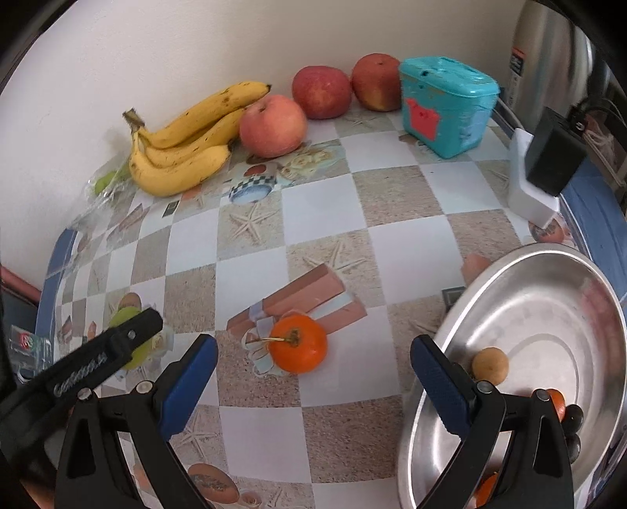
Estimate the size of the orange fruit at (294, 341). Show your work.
Actual size ~ 3.7 cm
Opposite edges: (276, 321), (317, 366)
Size in the image = sqrt((317 - 276)**2 + (366 - 321)**2) = 61 px
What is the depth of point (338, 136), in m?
0.234
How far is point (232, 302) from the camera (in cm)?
18.4
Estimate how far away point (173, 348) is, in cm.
18.1
